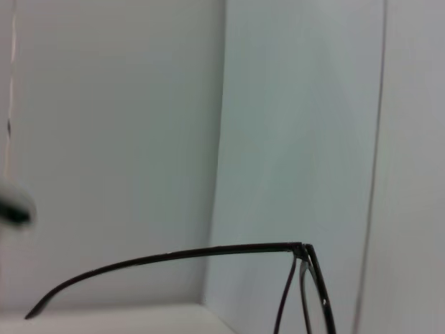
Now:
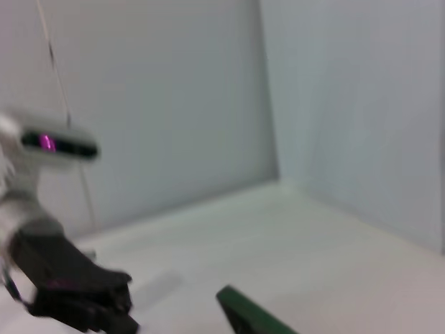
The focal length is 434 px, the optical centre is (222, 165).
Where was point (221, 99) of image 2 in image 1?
[167, 207]
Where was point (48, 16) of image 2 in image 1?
[17, 91]
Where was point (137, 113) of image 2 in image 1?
[78, 201]
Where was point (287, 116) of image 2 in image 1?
[227, 239]
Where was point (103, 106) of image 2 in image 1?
[45, 187]
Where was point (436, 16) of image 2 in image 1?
[373, 186]
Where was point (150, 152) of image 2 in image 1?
[79, 245]
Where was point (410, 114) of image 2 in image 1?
[339, 270]
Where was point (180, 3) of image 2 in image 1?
[151, 111]
